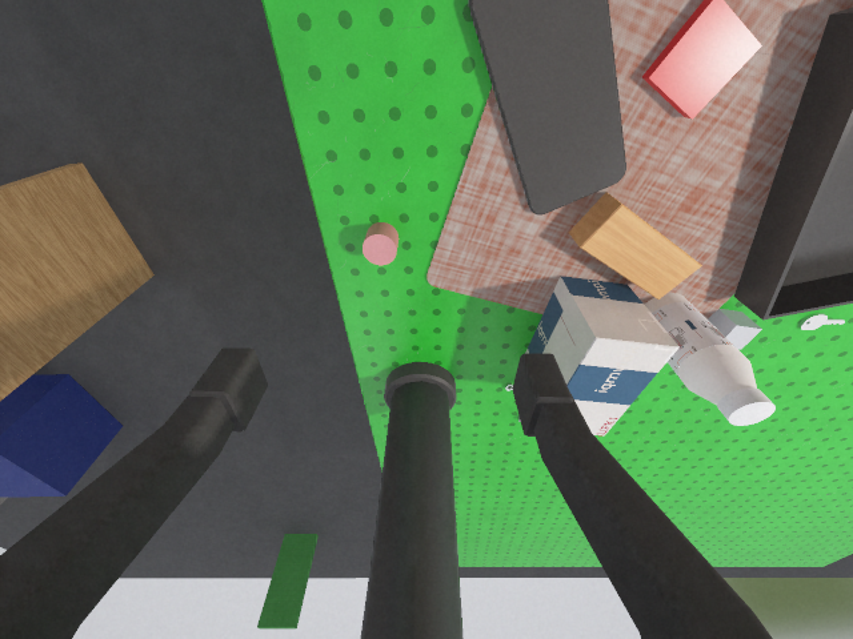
How should I move, left or right, to get my gripper in line with the tile at pixel (x=701, y=57)? -> Right.
How should I move, left or right, to get my gripper in line with the block at pixel (x=632, y=246)? -> Right.
How should I move, left or right, to get my gripper in line with the spot at (x=744, y=406)? -> Right.
How should I move, left or right, to get my gripper in line with the box at pixel (x=601, y=346)? -> Right.
How should I move, left or right, to get my gripper in line with the cylinder at pixel (x=380, y=244)? -> Left.
How should I move, left or right, to get my gripper in line with the phone at pixel (x=555, y=95)? -> Right.
How far do the fingertips need to slide left or right to match up with the cube at pixel (x=735, y=326)? A rough figure will do. Spell it out. -> Right: three hundred twelve millimetres.
Align with the bottle at pixel (x=711, y=362): left or right? -> Right.
